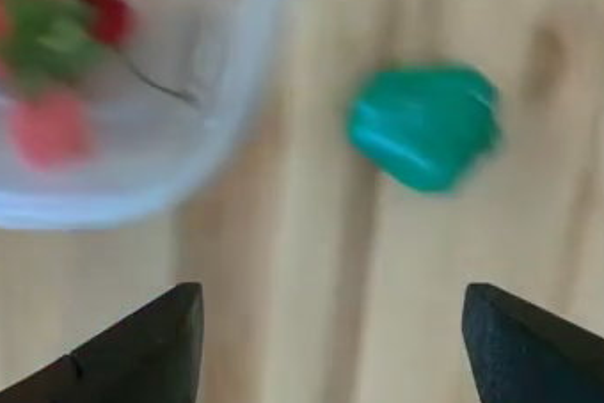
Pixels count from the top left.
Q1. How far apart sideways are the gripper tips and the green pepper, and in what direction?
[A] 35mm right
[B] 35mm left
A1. A

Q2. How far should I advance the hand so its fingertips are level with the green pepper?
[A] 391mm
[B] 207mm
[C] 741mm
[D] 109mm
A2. D

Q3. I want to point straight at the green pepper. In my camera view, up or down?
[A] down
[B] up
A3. B

